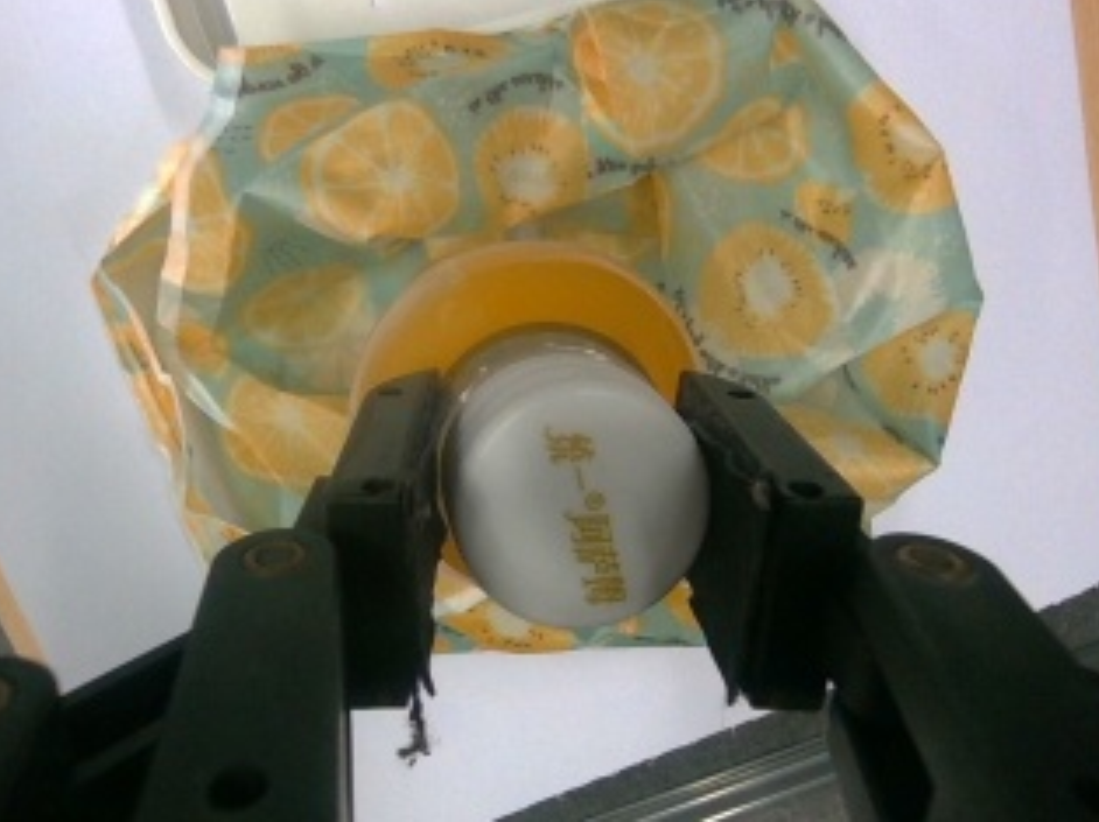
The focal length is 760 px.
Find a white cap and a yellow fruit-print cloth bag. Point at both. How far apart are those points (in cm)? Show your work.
White cap: pixel (572, 466), depth ~ 8.6 cm
Yellow fruit-print cloth bag: pixel (677, 131), depth ~ 24.8 cm
Offset in the image plane ~ 11.0 cm
Depth offset = 24.8 - 8.6 = 16.2 cm
Straight-line distance = sqrt(offset in the image plane**2 + depth offset**2) = sqrt(11.0**2 + 16.2**2) = 19.6 cm
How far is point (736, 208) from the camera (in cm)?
26.1
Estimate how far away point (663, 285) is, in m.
0.30
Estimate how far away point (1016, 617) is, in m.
0.06
